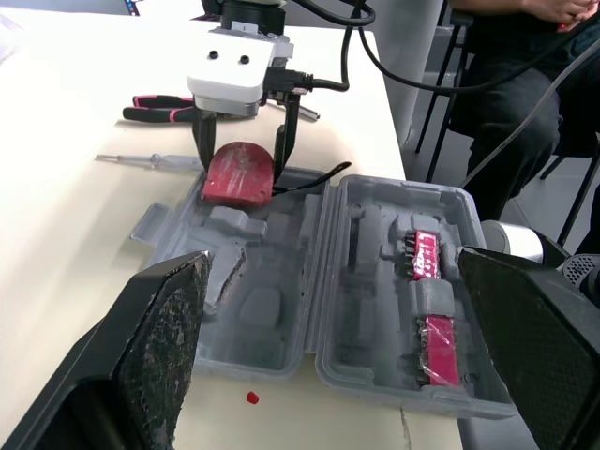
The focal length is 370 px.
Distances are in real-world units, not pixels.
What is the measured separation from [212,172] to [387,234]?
0.15m

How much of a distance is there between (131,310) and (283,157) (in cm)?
25.7

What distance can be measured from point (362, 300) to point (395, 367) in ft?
0.16

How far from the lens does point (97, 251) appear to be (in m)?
0.29

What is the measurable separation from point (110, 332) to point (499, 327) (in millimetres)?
81

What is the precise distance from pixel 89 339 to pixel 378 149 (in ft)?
1.24

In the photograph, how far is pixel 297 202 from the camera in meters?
0.32

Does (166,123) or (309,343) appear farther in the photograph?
(166,123)

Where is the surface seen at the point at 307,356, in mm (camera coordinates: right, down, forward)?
(3, 82, 229)

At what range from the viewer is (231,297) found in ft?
0.83

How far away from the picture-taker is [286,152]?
0.31 metres

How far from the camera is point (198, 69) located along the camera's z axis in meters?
0.21

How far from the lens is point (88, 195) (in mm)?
335

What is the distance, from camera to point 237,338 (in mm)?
231

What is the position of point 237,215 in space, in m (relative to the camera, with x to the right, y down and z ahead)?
(-0.053, -0.008, 0.300)

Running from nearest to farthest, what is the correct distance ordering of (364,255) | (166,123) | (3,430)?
(3,430)
(364,255)
(166,123)

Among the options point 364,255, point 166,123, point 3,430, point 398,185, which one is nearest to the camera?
point 3,430

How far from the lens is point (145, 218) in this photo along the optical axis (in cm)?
28.8

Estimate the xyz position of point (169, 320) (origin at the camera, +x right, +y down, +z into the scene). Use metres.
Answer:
(-0.026, 0.019, 0.072)

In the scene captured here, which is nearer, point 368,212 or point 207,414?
point 207,414

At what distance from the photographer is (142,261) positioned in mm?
279

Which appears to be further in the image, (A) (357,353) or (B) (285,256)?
(B) (285,256)

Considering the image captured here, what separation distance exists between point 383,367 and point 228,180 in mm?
185
